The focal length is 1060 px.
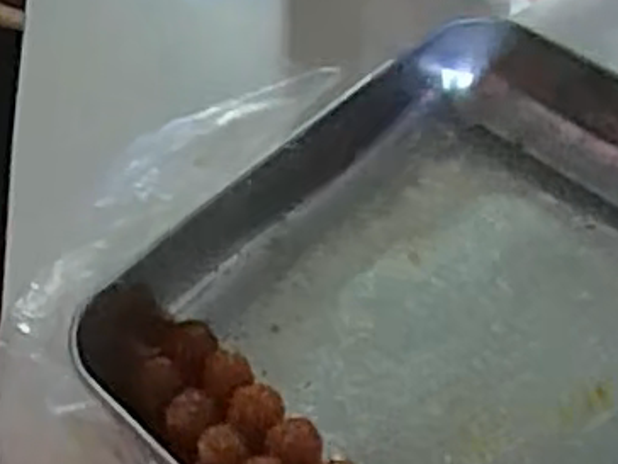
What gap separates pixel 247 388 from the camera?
38.6 cm

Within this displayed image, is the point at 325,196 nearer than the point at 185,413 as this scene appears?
No

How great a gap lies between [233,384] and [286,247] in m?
0.072

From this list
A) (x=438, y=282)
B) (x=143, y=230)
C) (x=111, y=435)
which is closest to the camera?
(x=111, y=435)

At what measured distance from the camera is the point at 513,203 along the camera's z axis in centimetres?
47.2

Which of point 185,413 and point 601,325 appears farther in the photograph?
point 601,325

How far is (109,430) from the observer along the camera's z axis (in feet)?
1.168

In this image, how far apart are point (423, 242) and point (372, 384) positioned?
0.238 feet

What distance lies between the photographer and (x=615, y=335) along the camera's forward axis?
0.433 metres

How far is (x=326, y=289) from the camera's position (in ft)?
1.440

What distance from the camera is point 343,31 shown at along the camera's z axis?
645 millimetres

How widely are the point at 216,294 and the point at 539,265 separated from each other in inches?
5.42

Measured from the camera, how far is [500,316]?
440 mm

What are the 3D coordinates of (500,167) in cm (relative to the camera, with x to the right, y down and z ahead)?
(8.6, -2.9, 48.5)

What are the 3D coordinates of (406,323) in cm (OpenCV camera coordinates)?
(3.9, 3.7, 43.4)

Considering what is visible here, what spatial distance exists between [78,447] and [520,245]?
207 mm

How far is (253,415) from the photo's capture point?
0.384 meters

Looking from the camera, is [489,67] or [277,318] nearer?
[277,318]

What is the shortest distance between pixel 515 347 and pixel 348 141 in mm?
109

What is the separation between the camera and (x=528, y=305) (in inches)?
17.43

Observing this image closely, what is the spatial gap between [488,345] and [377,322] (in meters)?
0.045

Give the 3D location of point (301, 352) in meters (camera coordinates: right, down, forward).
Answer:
(-0.003, 0.047, 0.420)

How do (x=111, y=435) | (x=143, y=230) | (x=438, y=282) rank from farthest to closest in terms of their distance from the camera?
1. (x=438, y=282)
2. (x=143, y=230)
3. (x=111, y=435)
